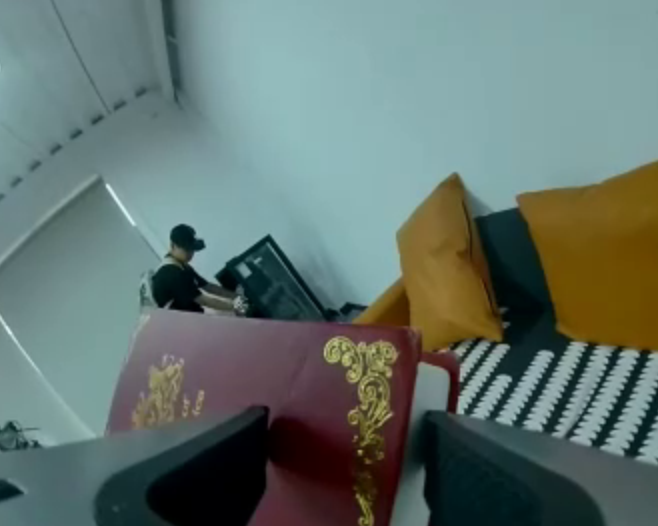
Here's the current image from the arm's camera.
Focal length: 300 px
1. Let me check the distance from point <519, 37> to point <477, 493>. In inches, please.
About 31.2in apart.
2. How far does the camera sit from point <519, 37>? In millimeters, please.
Approximately 493mm.
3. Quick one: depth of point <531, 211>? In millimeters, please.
Around 585mm.
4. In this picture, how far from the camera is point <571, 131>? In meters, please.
Point <571, 131> sits about 0.535m away.
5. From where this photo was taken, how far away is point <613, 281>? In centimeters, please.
Point <613, 281> sits about 43.8cm away.
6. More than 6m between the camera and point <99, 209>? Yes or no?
No.
